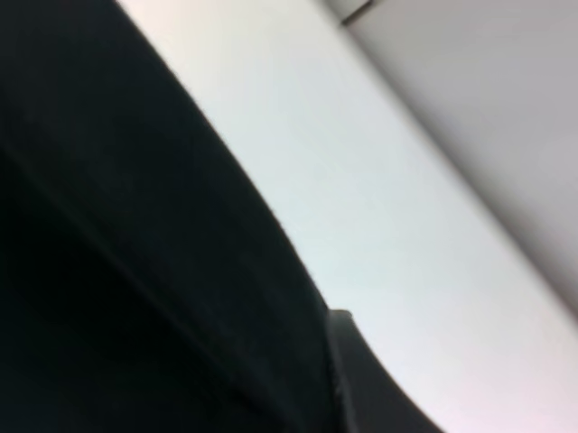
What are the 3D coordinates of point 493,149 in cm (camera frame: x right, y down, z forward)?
(17.6, -5.9, 48.2)

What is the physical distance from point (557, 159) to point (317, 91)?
21.8 centimetres

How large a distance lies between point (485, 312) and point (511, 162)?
133 mm

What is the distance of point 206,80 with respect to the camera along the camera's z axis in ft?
1.154

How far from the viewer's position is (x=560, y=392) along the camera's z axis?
92mm

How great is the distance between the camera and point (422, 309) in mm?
418

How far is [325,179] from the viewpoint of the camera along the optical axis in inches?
15.32

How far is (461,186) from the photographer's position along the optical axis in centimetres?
46.6

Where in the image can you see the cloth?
[108,271]

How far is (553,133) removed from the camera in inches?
17.78

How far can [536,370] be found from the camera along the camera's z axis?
9.9 cm

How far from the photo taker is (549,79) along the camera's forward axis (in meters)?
0.424

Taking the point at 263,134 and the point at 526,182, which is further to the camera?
the point at 526,182

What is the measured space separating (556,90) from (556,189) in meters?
0.098

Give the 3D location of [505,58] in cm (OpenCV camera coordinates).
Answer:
(16.6, -12.3, 43.0)

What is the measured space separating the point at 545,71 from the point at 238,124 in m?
0.241
